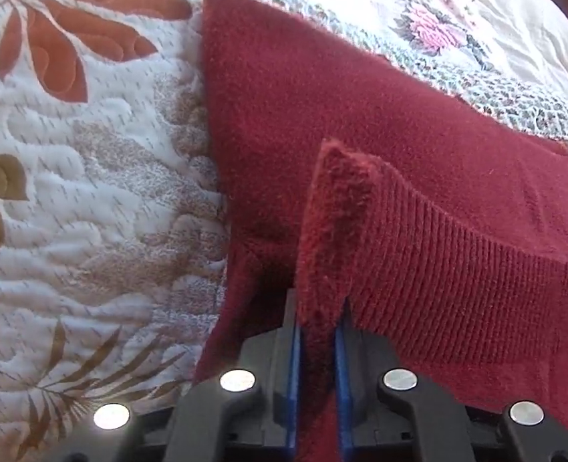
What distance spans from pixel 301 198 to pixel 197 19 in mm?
132

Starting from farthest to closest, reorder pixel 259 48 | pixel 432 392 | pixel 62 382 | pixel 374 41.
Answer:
pixel 374 41
pixel 259 48
pixel 62 382
pixel 432 392

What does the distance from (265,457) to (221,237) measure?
0.501 ft

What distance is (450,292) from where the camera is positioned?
0.170 m

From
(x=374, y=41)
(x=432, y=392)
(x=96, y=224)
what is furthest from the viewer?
(x=374, y=41)

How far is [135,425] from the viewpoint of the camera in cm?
7.2

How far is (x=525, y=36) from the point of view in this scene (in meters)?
0.852

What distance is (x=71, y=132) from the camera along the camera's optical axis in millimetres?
178

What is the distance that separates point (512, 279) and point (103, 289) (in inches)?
7.79

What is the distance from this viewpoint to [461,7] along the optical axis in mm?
778

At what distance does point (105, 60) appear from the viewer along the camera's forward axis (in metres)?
0.190

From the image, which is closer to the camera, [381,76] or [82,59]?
[82,59]

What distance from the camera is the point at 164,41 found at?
8.29 inches

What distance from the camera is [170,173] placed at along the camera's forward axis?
203 millimetres

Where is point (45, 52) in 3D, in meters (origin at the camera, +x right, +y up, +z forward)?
(-0.126, 0.088, 0.172)

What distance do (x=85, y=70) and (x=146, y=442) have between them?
0.183 metres

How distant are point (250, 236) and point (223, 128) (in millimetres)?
58

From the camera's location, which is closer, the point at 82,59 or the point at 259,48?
the point at 82,59

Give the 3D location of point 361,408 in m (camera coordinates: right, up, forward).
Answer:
(0.015, -0.036, 0.077)

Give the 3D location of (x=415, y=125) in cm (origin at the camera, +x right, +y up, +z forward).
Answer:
(8.4, 6.7, 24.9)

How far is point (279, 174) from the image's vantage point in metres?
0.208

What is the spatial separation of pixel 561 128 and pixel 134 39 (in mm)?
551

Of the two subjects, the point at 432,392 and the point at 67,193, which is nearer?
the point at 432,392
